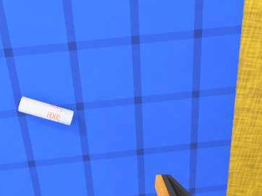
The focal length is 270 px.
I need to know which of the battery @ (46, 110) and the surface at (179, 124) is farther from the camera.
The surface at (179, 124), it's more distant.

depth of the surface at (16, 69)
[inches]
Somewhere near 9.5 inches.

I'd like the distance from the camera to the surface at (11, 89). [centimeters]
24.4 centimeters, roughly.

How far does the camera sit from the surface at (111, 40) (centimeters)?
It's 24.8 centimeters away.

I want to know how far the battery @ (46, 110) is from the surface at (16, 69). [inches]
Somewhere around 1.8 inches.

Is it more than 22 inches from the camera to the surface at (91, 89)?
No

